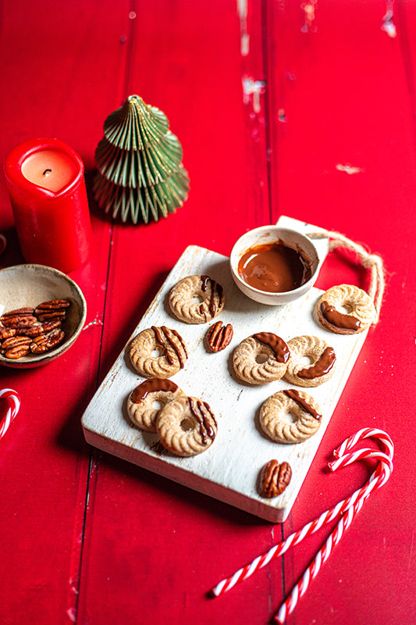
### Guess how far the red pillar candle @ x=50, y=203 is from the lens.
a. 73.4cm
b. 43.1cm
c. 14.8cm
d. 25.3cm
a.

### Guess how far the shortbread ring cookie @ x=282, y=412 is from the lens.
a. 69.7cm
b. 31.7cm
a.

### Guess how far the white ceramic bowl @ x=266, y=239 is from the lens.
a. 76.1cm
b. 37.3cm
a.

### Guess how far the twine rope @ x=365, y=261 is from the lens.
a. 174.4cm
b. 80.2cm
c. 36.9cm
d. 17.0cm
b.

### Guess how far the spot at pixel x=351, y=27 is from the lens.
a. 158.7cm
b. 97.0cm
b.

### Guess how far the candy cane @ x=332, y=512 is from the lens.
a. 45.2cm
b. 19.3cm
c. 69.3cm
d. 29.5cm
c.

